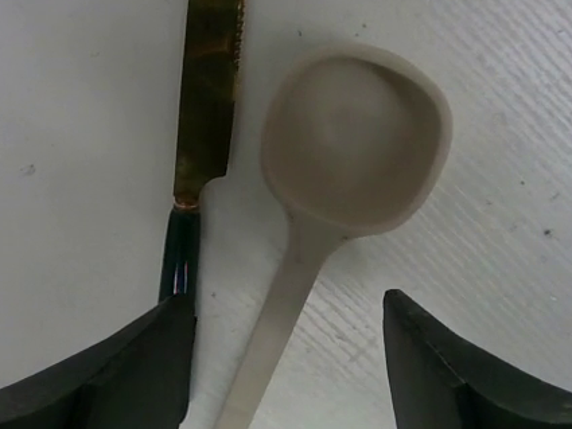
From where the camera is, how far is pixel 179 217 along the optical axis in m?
0.165

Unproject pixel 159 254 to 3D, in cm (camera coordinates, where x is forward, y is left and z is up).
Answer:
(17.5, 4.1, -1.3)

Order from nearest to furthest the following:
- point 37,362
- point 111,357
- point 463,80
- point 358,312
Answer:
1. point 111,357
2. point 463,80
3. point 358,312
4. point 37,362

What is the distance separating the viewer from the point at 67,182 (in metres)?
0.172

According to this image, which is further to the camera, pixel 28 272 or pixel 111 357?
pixel 28 272

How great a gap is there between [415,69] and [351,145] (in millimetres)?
27

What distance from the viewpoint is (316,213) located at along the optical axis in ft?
0.498

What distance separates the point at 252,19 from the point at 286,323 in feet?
0.309

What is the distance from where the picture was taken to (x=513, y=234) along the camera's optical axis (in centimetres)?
15.7

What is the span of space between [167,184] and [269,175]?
3.5 cm

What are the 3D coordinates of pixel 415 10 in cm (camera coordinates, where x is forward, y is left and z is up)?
(14.3, -3.5, 5.5)

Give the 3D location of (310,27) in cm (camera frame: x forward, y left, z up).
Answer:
(14.8, -0.7, 5.1)

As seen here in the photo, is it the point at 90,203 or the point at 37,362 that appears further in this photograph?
the point at 37,362

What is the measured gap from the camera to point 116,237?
6.92 inches

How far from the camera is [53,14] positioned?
15.7cm

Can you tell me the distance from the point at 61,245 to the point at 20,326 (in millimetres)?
38

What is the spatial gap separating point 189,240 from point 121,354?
0.072m

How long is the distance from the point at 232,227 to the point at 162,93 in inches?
1.79

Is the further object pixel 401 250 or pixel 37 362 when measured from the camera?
pixel 37 362

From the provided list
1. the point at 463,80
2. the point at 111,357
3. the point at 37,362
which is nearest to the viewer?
the point at 111,357

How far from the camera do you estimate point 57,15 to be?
15.7 centimetres

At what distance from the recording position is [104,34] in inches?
6.17

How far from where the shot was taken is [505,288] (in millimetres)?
163
